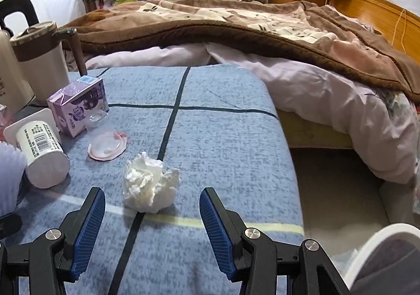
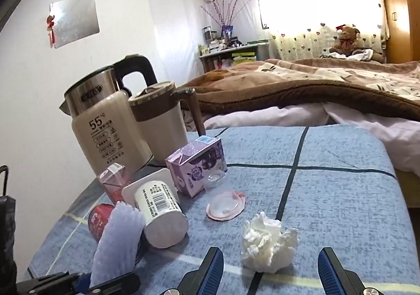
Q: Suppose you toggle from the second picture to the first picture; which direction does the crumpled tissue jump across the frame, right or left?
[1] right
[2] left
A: [2] left
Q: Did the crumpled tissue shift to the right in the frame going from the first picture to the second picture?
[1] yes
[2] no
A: [1] yes
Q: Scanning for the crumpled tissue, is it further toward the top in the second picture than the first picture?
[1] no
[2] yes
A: [1] no
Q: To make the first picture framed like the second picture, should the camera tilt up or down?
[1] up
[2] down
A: [1] up
